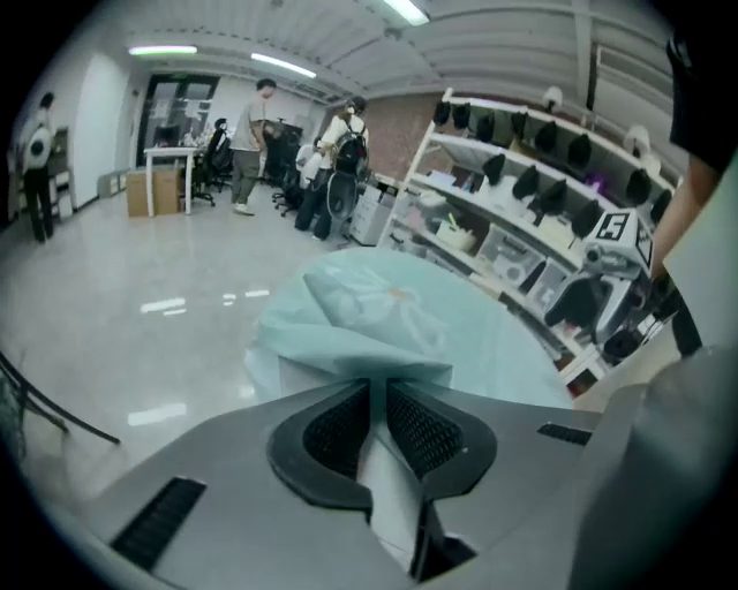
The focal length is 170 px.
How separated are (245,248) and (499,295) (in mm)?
2009

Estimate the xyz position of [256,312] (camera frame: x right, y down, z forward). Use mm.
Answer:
(-656, 112, 864)

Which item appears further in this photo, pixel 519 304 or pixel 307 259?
pixel 307 259

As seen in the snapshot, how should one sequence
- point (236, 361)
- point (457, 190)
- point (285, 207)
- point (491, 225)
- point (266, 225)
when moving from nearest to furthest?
1. point (236, 361)
2. point (491, 225)
3. point (457, 190)
4. point (266, 225)
5. point (285, 207)

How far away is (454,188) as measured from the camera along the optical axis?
3.919ft

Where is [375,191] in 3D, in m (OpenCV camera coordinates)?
(0.011, -1.244, 1.976)

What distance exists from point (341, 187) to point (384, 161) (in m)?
1.462

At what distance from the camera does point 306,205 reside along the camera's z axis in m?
1.819

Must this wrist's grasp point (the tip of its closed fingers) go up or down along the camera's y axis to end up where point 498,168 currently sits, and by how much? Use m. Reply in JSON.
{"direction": "up", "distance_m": 0.898}

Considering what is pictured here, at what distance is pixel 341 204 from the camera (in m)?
1.630

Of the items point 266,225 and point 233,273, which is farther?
point 266,225

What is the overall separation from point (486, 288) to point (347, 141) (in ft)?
5.412

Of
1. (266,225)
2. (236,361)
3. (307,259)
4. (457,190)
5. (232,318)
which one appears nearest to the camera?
(236,361)

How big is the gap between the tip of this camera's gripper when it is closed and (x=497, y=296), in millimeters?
1205

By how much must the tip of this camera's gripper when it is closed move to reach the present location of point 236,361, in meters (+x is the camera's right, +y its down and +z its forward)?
(-0.612, 0.249, 0.514)

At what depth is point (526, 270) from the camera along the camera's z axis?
91.7cm

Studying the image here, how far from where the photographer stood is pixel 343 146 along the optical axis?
1278 millimetres

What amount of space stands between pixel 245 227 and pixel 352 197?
1196 mm

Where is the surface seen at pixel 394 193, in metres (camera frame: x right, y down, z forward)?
(0.264, -1.289, 2.067)

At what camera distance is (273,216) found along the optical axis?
6.849 ft

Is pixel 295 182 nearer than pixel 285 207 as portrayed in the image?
Yes

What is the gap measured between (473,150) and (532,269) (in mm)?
1022

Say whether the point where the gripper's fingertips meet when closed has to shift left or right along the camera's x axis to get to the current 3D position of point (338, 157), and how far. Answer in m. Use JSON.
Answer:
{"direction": "left", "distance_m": 0.336}

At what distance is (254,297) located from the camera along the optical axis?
36.93 inches

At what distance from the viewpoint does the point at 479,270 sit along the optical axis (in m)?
1.151

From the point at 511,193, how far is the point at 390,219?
1.087 metres

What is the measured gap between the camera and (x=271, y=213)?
6.952 ft
